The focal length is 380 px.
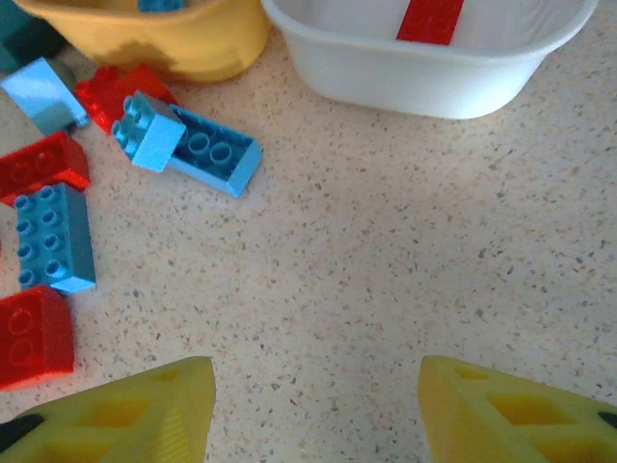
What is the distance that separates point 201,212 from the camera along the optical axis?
23.0 cm

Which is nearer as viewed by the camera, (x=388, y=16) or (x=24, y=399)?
(x=24, y=399)

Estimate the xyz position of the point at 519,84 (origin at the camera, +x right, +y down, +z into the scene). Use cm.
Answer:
(10.9, -7.9, 19.5)

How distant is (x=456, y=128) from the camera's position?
22.6 cm

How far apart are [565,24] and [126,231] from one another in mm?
254

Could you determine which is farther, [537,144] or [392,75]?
[537,144]

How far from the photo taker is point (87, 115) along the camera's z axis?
10.14 inches

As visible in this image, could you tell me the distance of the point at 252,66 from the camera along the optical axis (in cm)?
26.2

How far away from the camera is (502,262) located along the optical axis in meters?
0.20

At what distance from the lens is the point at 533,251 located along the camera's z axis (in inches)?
7.78

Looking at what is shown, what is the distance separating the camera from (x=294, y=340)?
19.9 cm

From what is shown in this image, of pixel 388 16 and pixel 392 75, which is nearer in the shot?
pixel 392 75

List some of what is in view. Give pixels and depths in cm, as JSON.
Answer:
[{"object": "white plastic tub", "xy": [434, 68], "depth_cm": 17.7}]

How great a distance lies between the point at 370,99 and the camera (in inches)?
8.75

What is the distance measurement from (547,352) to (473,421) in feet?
0.49

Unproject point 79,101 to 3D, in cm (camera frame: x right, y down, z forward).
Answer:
(-15.5, -9.0, 25.1)

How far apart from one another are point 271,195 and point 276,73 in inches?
3.59

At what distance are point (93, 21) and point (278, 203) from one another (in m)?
0.14
